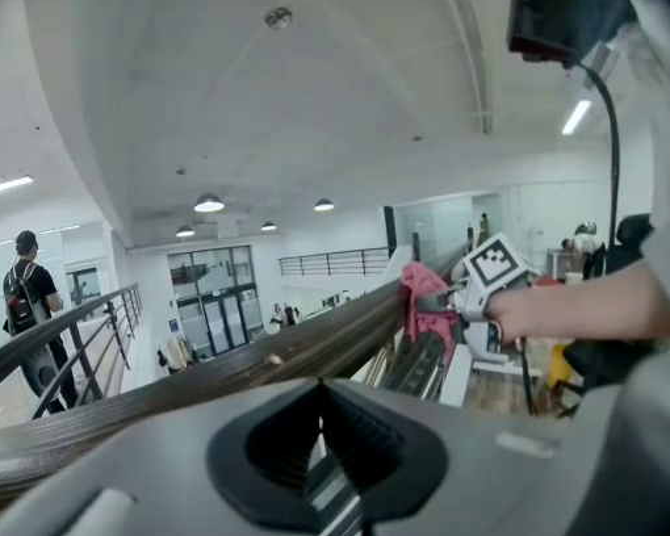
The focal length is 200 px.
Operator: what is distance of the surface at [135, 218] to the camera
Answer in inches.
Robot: It's about 169.6 in away.
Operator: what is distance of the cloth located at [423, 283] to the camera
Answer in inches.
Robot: It's about 13.7 in away.
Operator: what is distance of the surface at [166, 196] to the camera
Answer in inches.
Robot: It's about 159.5 in away.
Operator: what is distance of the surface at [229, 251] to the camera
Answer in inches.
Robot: It's about 285.0 in away.
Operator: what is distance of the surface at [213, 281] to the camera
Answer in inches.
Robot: It's about 262.0 in away.
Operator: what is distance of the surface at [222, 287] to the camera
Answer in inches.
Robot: It's about 273.4 in away.
